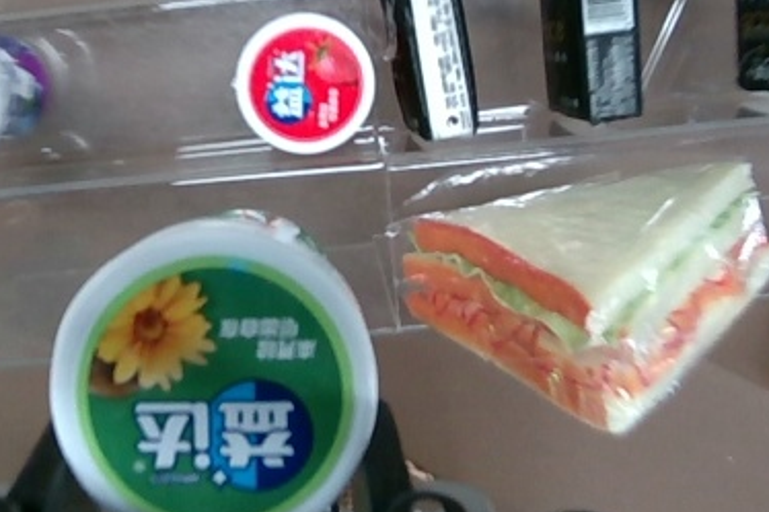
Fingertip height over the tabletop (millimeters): 332
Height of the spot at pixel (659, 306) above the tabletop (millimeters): 233
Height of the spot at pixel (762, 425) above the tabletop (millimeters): 0
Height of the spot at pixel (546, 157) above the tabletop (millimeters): 142
